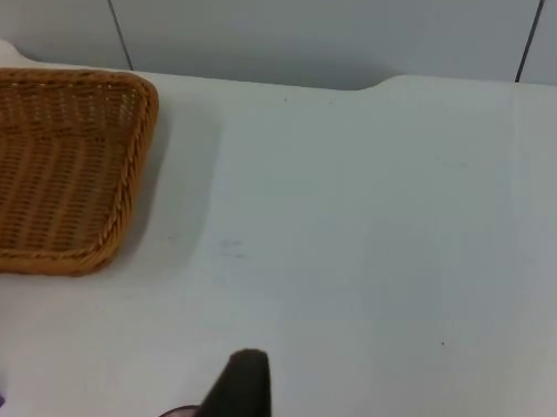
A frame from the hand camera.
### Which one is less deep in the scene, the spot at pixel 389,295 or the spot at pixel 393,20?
Pretty sure it's the spot at pixel 389,295.

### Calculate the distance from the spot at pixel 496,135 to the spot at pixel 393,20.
They're about 0.145 metres apart.

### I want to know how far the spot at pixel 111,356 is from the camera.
I'd say 0.517 metres.

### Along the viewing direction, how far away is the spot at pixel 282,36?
The depth is 0.677 metres.

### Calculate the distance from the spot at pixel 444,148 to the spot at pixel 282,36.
About 0.197 metres, straight-line.

